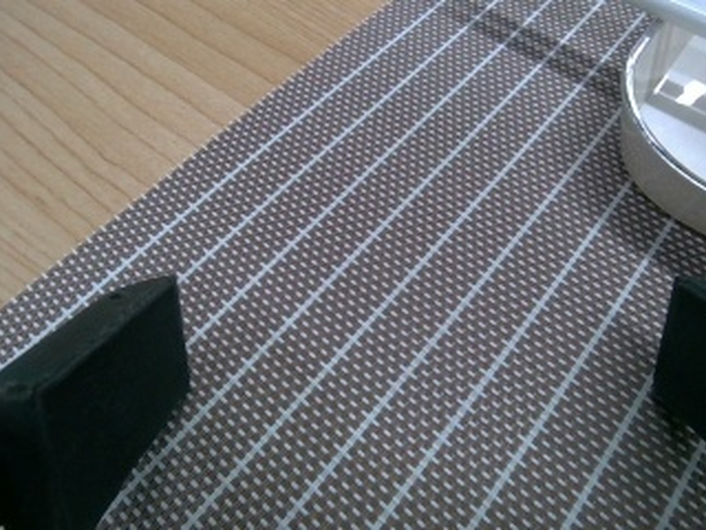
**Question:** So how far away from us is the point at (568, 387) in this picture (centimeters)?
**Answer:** 9.2

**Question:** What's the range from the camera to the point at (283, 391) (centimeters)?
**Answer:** 9.5

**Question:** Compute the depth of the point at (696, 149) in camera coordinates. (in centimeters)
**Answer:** 11.3

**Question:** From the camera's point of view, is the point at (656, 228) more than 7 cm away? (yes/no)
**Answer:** yes

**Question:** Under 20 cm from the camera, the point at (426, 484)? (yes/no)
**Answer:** yes

